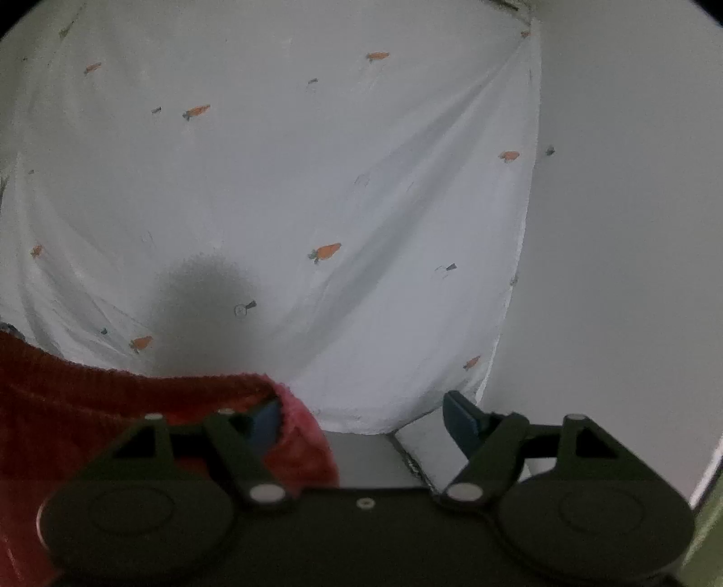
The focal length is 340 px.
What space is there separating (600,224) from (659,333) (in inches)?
10.71

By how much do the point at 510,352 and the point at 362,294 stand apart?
0.433 m

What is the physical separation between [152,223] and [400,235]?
0.570 metres

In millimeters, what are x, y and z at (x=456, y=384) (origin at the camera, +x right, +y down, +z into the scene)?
(225, 196, 843)

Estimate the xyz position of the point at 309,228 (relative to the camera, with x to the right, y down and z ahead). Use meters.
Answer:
(-0.129, -0.173, 0.690)

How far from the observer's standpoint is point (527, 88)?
0.731m

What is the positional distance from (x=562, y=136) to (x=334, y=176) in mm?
593

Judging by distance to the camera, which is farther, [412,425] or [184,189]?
[412,425]

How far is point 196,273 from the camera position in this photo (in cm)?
65.8

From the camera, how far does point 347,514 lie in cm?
5.0

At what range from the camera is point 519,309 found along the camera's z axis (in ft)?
2.703

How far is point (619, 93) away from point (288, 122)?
77.0cm

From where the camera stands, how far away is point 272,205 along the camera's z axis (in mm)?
668

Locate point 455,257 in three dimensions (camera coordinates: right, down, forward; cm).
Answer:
(20.2, -12.4, 77.3)

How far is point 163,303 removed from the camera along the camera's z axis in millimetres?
652

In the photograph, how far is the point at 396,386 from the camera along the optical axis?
802mm

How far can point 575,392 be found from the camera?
64.2cm

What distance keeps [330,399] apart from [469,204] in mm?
574

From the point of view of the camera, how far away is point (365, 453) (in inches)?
28.28
